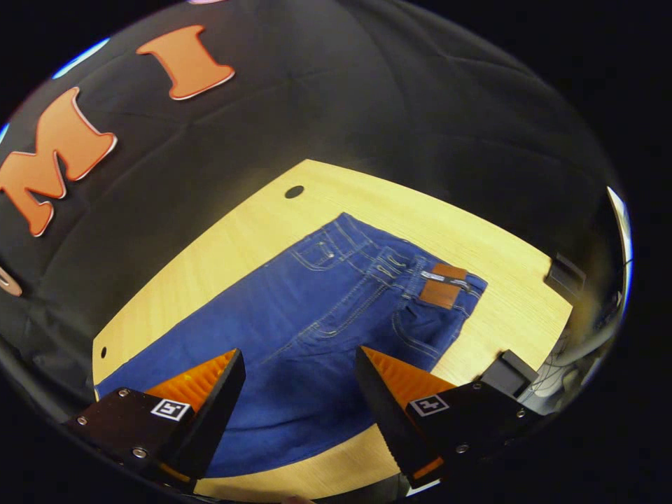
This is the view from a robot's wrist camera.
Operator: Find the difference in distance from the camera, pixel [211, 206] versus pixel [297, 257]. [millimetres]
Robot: 137
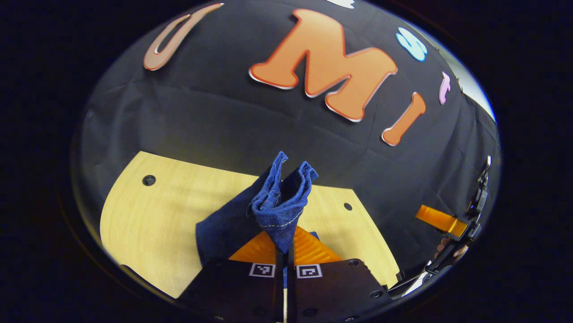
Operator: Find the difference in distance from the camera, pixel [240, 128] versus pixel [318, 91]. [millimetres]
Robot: 62
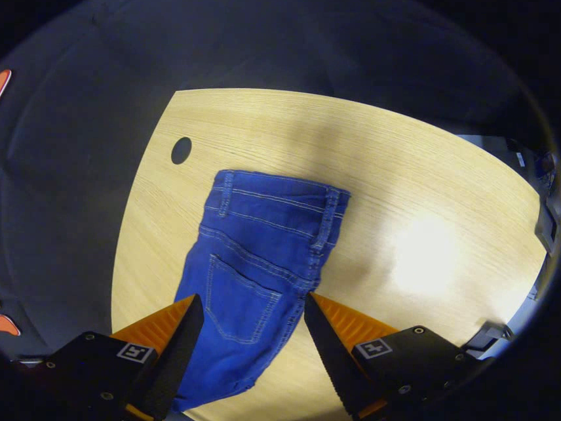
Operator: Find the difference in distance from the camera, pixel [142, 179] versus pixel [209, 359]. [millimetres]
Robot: 130
